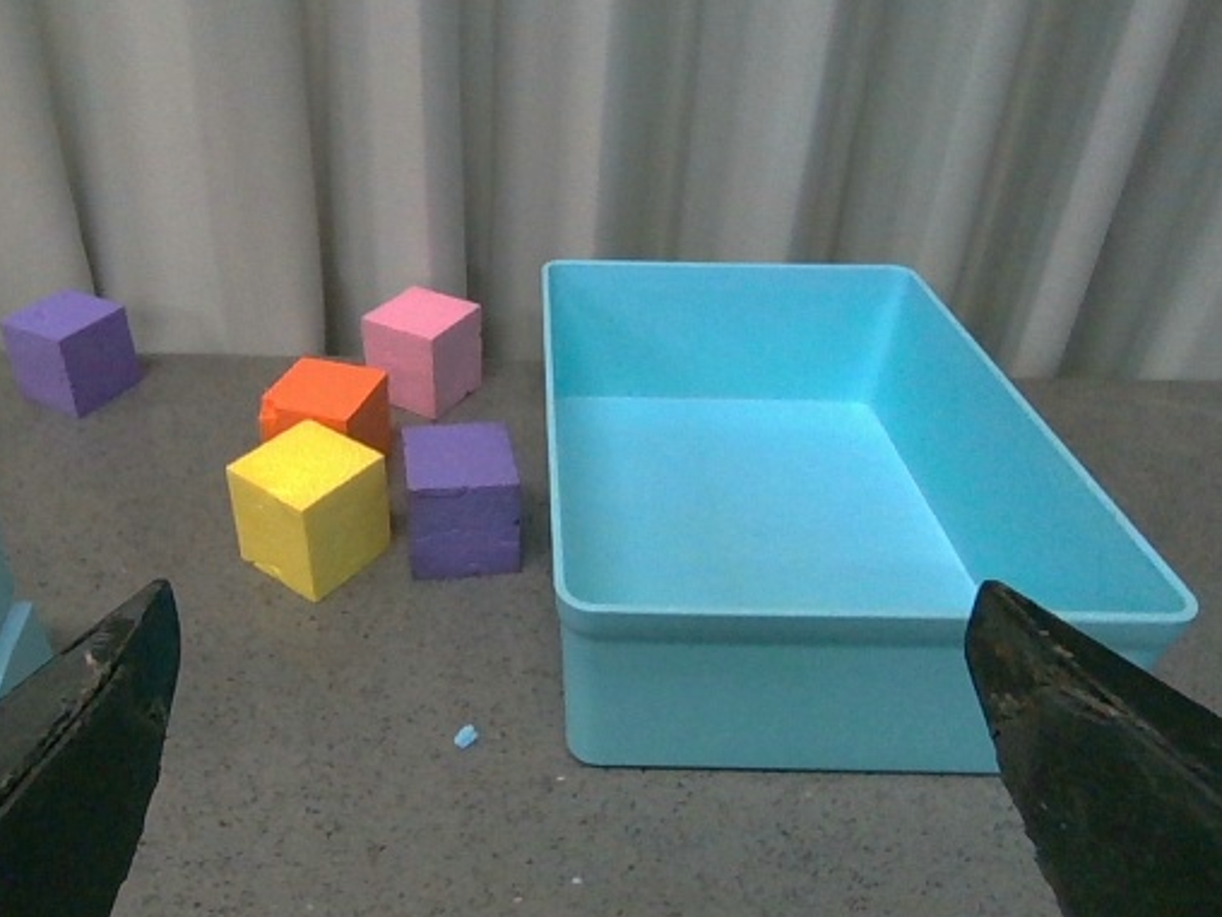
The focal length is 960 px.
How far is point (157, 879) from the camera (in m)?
0.368
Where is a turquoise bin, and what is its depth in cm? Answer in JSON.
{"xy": [799, 631], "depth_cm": 35.1}
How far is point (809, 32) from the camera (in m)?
0.613
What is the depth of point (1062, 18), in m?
0.637
